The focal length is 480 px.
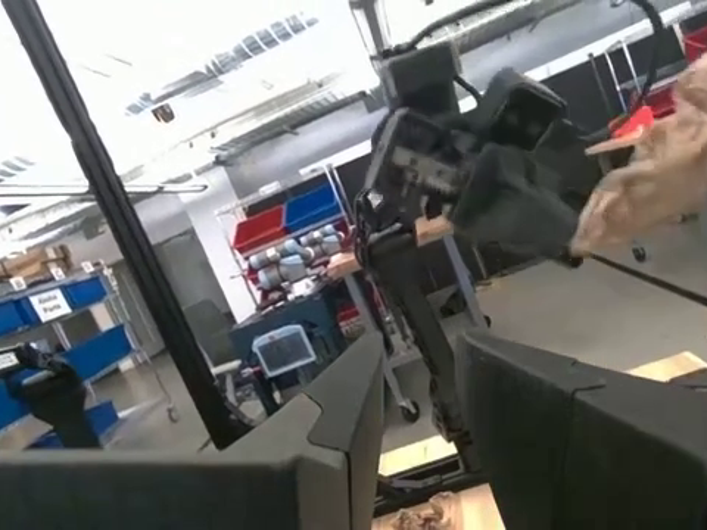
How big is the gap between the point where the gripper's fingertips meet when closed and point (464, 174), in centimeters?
23.3

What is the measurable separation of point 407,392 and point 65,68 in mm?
2615

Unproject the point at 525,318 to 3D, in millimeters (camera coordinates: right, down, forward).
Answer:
(1267, 397, 3453)

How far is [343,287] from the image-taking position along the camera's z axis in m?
3.01

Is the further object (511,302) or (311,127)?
(311,127)

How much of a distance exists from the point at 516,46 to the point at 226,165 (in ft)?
10.60

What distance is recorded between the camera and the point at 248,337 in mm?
2677

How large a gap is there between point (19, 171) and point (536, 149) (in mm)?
5056

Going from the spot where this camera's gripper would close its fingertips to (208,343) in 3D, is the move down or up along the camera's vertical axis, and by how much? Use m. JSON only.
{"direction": "down", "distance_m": 0.486}

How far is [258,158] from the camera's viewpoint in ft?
16.96

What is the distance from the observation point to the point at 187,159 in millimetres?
5102

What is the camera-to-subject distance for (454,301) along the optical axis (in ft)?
10.32

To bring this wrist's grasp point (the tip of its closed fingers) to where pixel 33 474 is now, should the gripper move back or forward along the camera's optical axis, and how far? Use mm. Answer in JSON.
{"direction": "back", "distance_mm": 71}

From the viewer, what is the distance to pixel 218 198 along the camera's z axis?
203.51 inches

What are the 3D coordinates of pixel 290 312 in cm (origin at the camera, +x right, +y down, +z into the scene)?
(-33.5, 26.0, 259.4)

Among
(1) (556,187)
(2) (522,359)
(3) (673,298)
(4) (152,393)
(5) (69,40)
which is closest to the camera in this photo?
(2) (522,359)

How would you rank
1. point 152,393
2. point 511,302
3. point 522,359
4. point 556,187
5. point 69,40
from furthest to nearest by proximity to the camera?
point 152,393, point 511,302, point 69,40, point 556,187, point 522,359

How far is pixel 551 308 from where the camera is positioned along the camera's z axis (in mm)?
3418

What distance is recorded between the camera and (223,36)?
12.240ft

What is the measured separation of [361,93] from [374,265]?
186.61 inches

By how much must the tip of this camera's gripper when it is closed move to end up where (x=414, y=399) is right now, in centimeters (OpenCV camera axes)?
(35.5, 79.1, 273.5)

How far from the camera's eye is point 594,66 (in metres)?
4.24

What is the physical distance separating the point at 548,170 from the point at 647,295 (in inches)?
125.19

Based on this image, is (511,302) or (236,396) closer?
(236,396)

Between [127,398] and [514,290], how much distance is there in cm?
377.8

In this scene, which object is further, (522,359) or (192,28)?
(192,28)

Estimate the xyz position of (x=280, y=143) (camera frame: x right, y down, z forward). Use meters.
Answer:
(-0.772, -1.297, 5.134)
